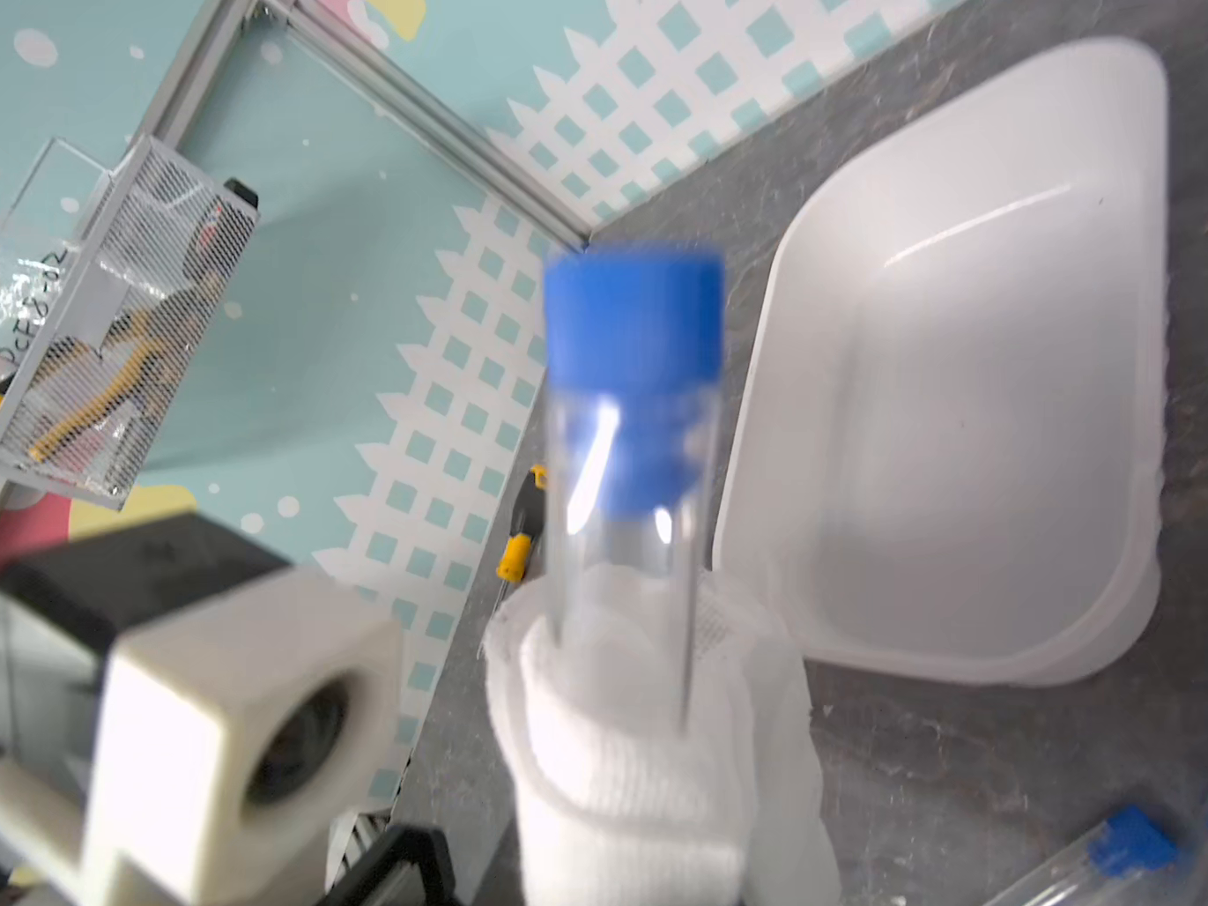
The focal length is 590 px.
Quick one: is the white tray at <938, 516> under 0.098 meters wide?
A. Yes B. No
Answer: B
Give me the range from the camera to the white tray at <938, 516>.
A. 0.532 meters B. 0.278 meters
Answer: B
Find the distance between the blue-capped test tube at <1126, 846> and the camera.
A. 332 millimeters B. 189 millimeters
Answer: B
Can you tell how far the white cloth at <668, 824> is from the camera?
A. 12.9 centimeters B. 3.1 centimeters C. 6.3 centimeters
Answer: C
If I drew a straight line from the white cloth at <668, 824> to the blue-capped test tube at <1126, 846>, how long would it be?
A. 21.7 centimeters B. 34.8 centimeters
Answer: A
